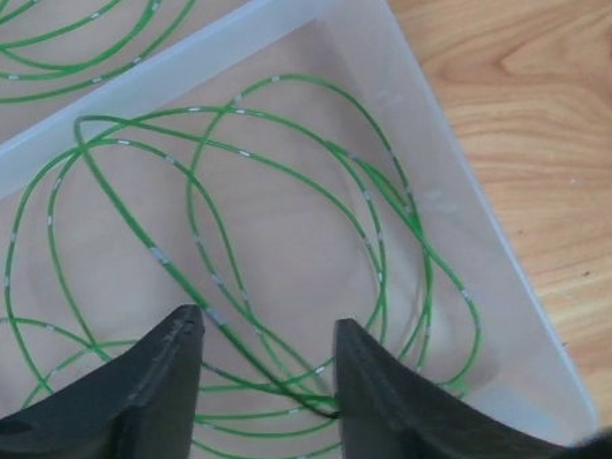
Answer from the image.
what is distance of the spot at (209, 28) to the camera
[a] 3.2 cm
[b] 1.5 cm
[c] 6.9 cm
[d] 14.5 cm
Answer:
[d]
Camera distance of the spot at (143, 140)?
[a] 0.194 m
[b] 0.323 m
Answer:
[a]
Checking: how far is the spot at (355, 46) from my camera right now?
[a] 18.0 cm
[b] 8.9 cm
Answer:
[a]
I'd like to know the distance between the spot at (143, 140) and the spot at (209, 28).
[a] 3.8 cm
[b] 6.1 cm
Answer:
[b]
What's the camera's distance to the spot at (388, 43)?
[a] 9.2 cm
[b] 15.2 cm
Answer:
[b]
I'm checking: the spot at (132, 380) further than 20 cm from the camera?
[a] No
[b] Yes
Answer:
[a]
